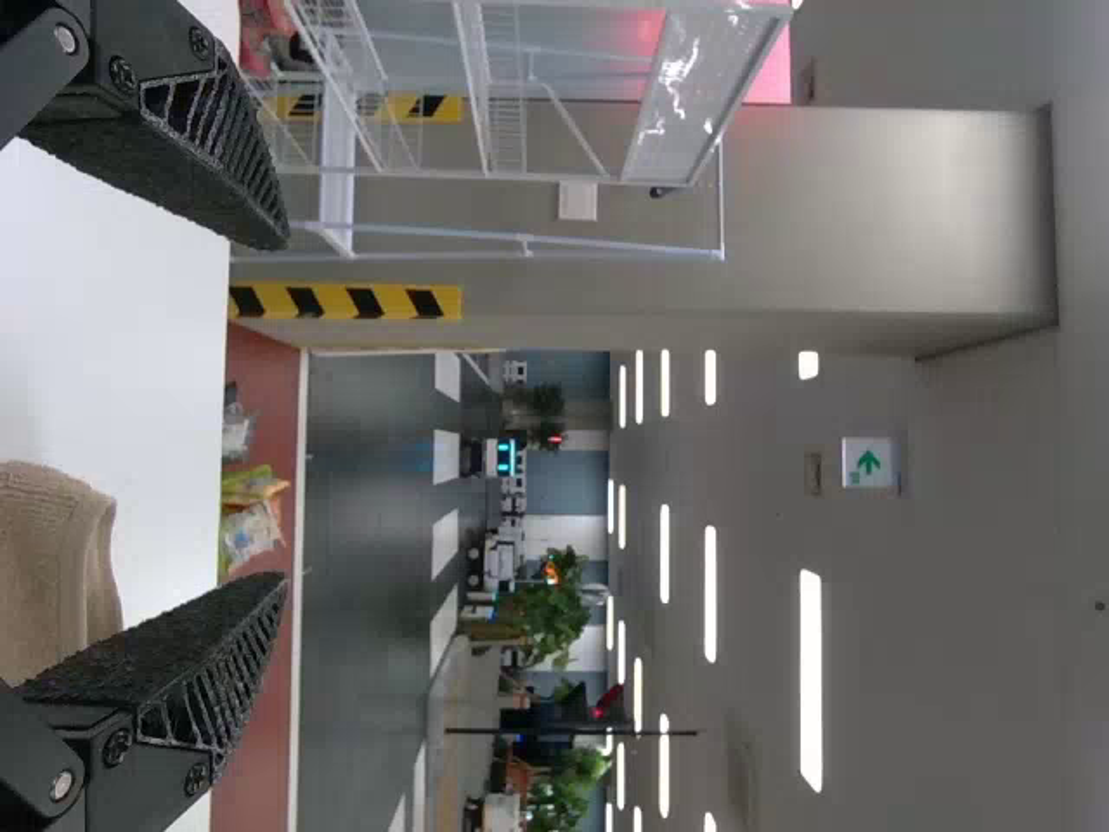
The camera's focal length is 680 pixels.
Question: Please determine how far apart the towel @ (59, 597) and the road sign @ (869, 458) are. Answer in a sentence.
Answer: That's roughly 3.20 m.

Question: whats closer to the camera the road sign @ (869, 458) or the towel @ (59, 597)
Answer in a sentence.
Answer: The towel is closest.

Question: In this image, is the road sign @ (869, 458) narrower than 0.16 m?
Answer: No

